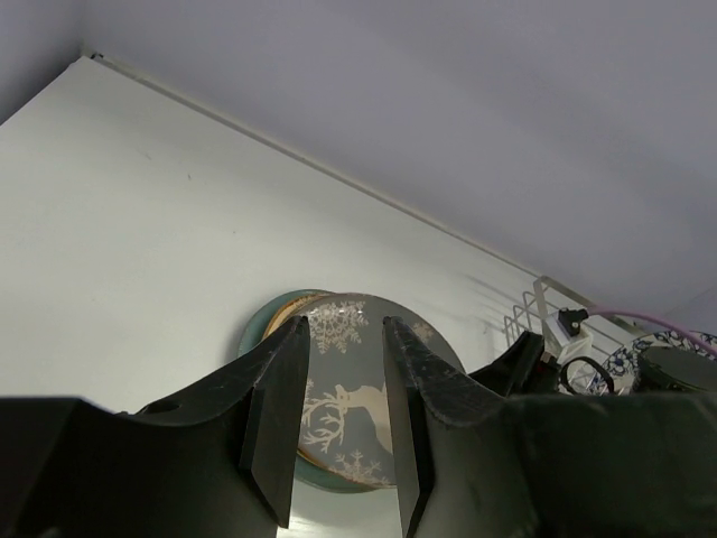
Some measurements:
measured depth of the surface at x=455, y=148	70.2 cm.
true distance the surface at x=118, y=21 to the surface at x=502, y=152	58.1 cm.
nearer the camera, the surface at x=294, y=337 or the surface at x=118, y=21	The surface at x=294, y=337.
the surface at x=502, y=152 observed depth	70.4 cm.
